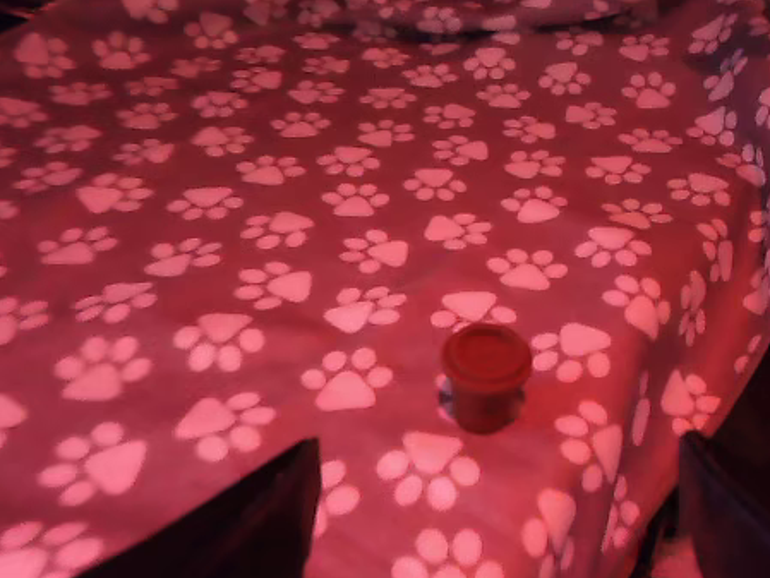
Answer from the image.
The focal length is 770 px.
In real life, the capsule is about 4cm long.
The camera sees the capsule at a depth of 25cm.
